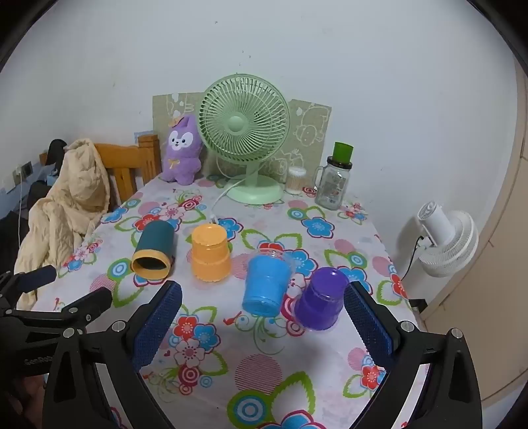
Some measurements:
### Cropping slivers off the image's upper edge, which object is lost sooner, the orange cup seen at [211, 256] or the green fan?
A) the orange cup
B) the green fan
B

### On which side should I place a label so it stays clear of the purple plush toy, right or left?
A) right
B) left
A

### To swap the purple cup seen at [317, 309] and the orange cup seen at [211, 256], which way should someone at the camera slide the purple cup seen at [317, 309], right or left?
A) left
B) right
A

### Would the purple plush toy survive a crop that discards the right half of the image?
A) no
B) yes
B

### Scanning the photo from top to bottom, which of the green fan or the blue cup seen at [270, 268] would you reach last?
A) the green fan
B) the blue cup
B

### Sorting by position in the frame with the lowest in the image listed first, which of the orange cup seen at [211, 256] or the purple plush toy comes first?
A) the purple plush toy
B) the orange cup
B

